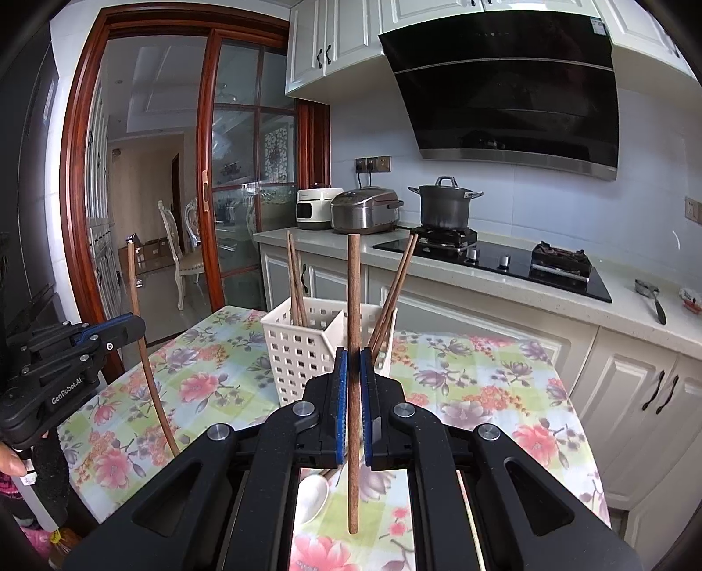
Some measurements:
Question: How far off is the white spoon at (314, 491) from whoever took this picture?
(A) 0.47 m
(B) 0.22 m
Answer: B

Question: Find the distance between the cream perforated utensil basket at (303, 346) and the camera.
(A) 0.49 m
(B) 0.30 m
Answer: B

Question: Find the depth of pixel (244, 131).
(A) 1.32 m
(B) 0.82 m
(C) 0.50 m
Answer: A

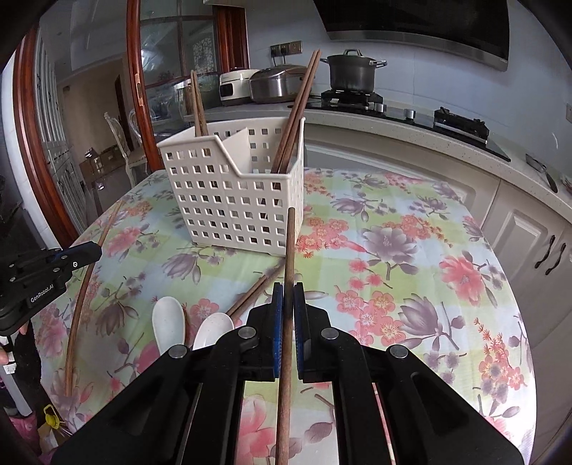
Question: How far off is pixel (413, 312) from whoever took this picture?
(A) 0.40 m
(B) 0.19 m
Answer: B

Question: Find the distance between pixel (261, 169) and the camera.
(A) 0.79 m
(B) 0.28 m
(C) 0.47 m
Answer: B

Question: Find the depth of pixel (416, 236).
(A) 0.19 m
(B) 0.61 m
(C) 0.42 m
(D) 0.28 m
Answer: D

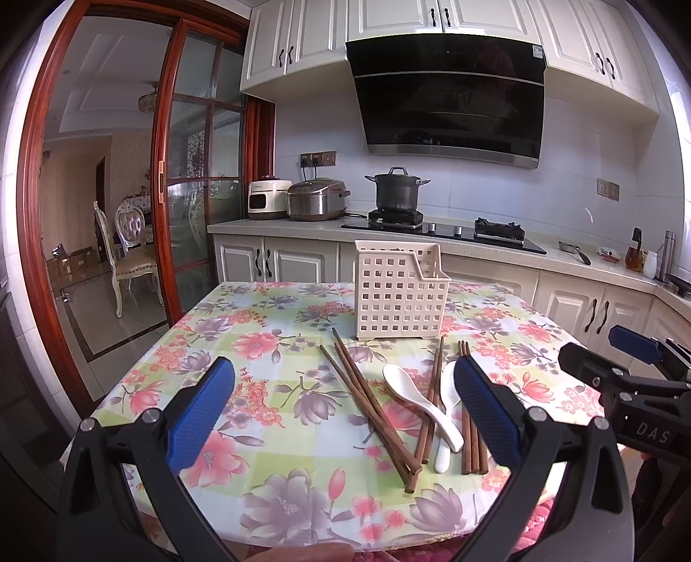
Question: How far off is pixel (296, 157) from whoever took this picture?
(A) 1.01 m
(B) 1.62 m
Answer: B

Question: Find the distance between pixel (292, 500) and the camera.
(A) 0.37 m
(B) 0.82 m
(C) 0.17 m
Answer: C

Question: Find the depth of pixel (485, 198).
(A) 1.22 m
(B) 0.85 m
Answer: A

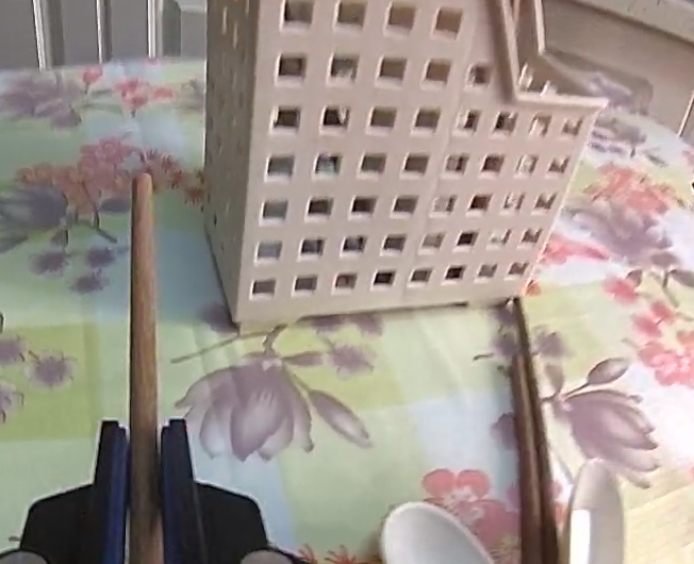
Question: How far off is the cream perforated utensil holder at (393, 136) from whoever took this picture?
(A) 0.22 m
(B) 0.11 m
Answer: A

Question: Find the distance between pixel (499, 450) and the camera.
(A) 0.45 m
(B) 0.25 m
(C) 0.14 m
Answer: B

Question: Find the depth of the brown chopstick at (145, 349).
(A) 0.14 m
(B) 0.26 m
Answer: A

